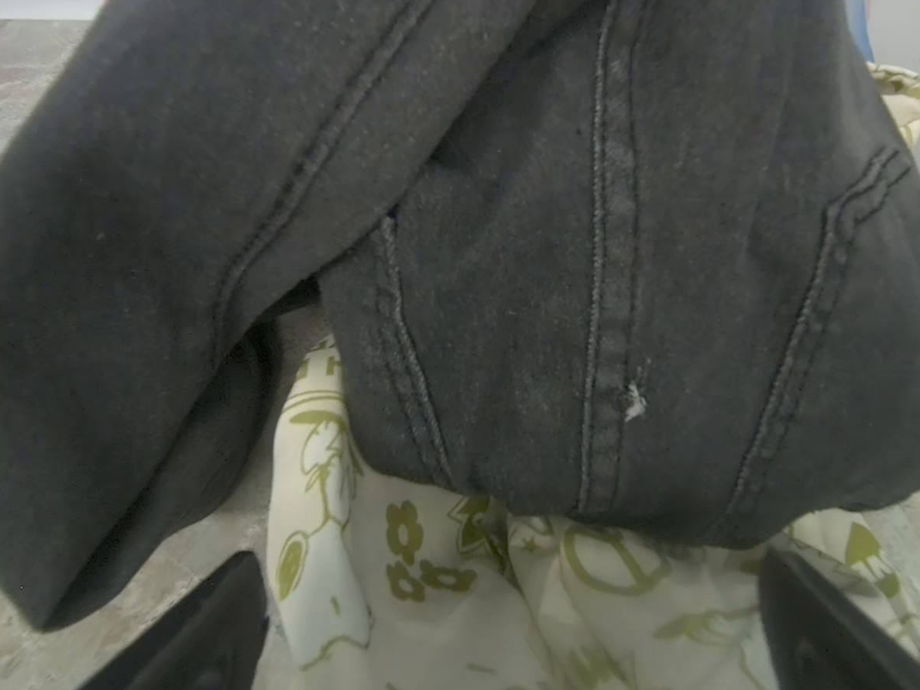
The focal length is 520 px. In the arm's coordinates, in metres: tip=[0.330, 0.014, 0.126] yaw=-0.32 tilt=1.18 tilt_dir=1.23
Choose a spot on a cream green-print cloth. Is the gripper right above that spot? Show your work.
Cream green-print cloth: pixel (478, 626)
Spot straight below the gripper: (501, 629)
Error right in the image: about -0.006 m
Error up in the image: about 0.001 m
Image right, in the arm's axes = (cos(yaw), sin(yaw)) = (cos(-0.32), sin(-0.32)) = (0.949, -0.315)
Image up, in the arm's axes = (-sin(yaw), cos(yaw)) = (0.315, 0.949)
Move = error right * image right + error up * image up = -0.006 * (0.949, -0.315) + 0.001 * (0.315, 0.949) = (-0.005, 0.003) m
Goal = tip + move = (0.330, 0.014) + (-0.005, 0.003) = (0.325, 0.017) m
Length of the move = sqrt((-0.005)^2 + 0.003^2) = 0.006 m
Lined up (within 0.02 m)? 0.006 < 0.02, so yes
